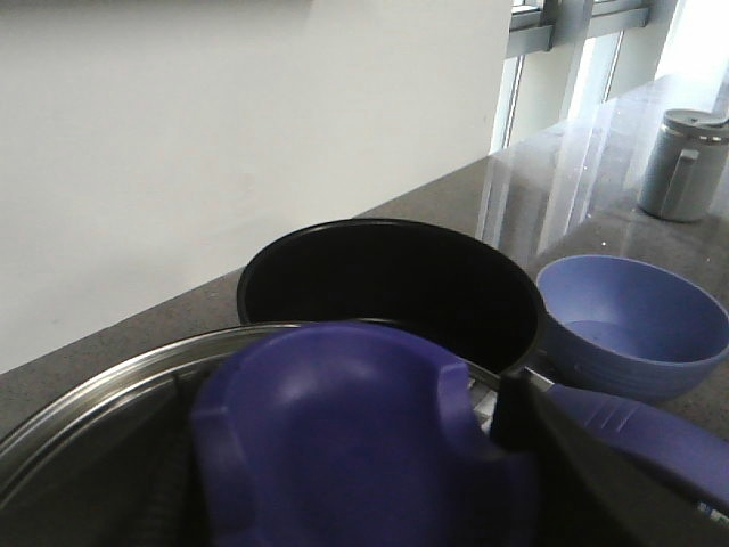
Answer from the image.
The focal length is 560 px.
Query: Do you think the surface at x=109, y=483 or the surface at x=616, y=382 is closer to the camera?
Result: the surface at x=109, y=483
Query: Do you think the surface at x=255, y=275 or the surface at x=163, y=431 is closer to the camera?
Result: the surface at x=163, y=431
Query: Do you think the surface at x=645, y=59 or the surface at x=531, y=192 is closer to the camera?
Result: the surface at x=531, y=192
Query: Tell me the distance from the viewpoint to the surface at x=337, y=360.
Result: 9.9 cm
Query: Calculate the distance from the surface at x=163, y=431 to the surface at x=645, y=59.
Result: 253.2 cm
